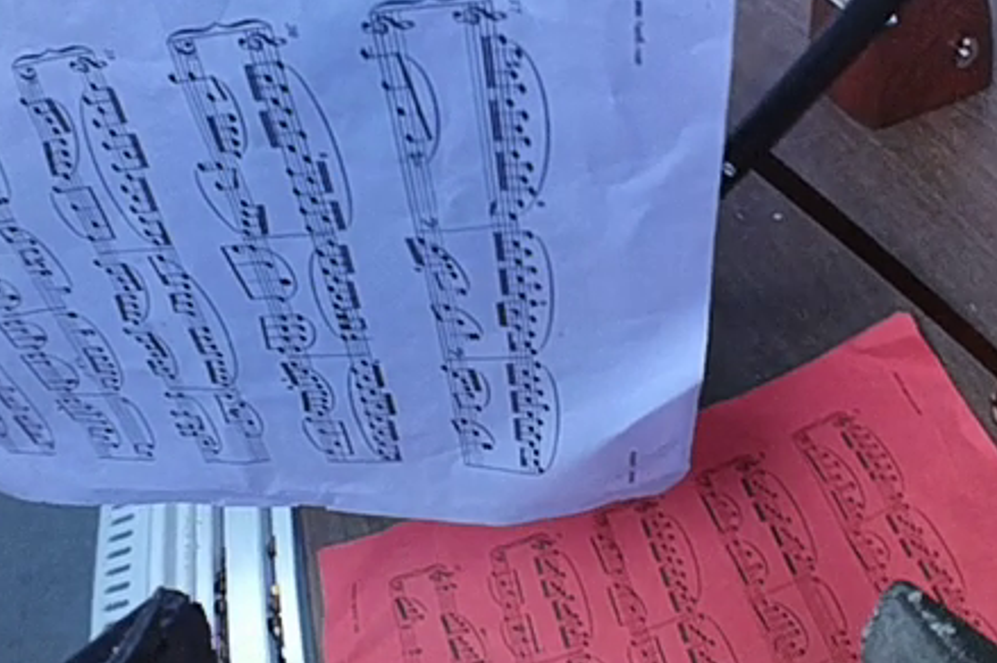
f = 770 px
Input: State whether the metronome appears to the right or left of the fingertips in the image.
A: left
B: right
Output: B: right
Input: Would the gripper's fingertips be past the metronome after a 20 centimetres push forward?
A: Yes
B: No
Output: B: No
